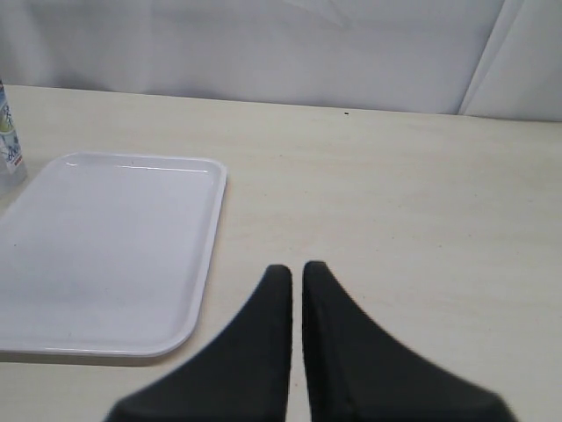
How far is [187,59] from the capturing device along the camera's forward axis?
2.178ft

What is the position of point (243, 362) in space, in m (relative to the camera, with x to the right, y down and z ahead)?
(-0.006, 0.026, 0.068)

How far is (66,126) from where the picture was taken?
59.4cm

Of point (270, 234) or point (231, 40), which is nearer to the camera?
point (270, 234)

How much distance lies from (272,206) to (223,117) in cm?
23.2

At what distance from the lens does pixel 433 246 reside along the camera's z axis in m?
0.422

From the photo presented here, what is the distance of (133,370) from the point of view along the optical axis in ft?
0.981

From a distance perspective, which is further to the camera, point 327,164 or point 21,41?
point 21,41

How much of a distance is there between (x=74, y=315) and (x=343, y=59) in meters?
0.488

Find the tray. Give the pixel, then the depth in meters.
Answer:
[105,255], 0.389 meters

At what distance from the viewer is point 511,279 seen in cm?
39.1

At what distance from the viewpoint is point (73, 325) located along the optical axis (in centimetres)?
32.6

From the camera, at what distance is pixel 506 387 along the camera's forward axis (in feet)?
0.992

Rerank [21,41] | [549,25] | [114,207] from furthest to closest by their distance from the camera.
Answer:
1. [21,41]
2. [549,25]
3. [114,207]

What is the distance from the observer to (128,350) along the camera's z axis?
30.6 cm

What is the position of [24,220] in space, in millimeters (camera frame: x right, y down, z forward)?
(-248, 25, 423)

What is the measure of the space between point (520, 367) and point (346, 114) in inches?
17.29

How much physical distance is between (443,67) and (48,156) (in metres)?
0.543
